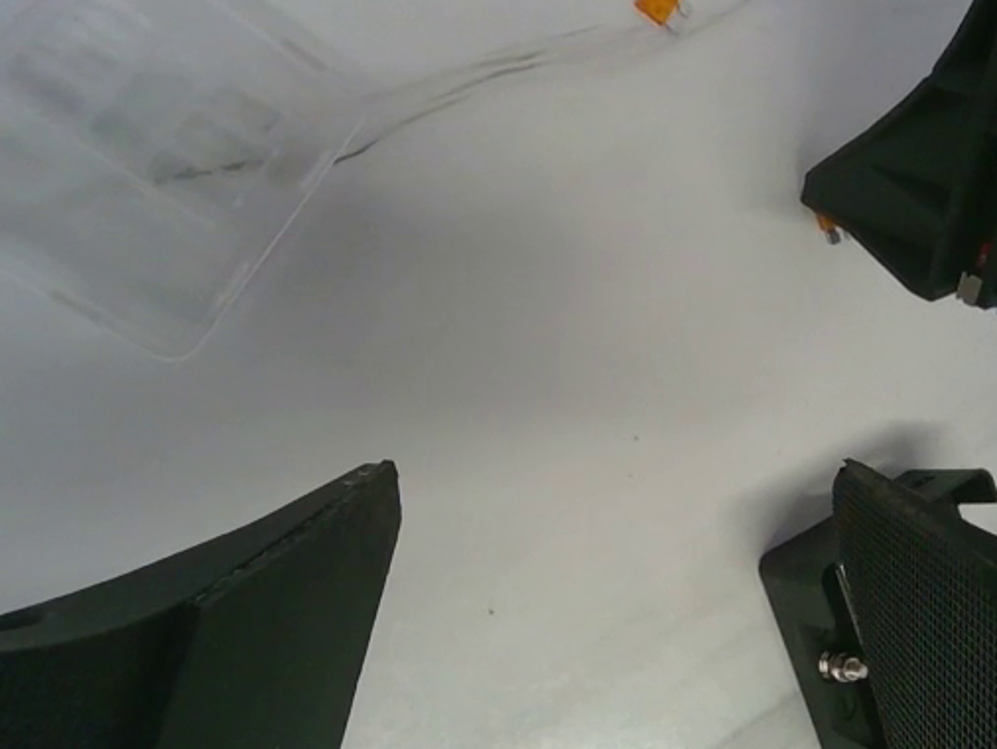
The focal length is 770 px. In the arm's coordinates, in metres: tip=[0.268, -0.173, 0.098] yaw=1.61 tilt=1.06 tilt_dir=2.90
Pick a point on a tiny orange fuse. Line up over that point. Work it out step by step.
Tiny orange fuse: at (661, 0)
Where the gripper would land: (460, 471)
Gap right in the image: about 0.068 m
Gap up in the image: about 0.166 m
Image right, in the arm's axes = (cos(yaw), sin(yaw)) = (cos(1.61), sin(1.61)) = (-0.039, 0.999)
Image up, in the arm's axes = (-sin(yaw), cos(yaw)) = (-0.999, -0.039)
Move = gap right * image right + gap up * image up = 0.068 * (-0.039, 0.999) + 0.166 * (-0.999, -0.039) = (-0.168, 0.061) m
Goal = tip + move = (0.268, -0.173) + (-0.168, 0.061) = (0.100, -0.112) m
Length of the move = sqrt((-0.168)^2 + 0.061^2) = 0.179 m
Lined up before the move (within 0.02 m)? 0.179 >= 0.02, so no
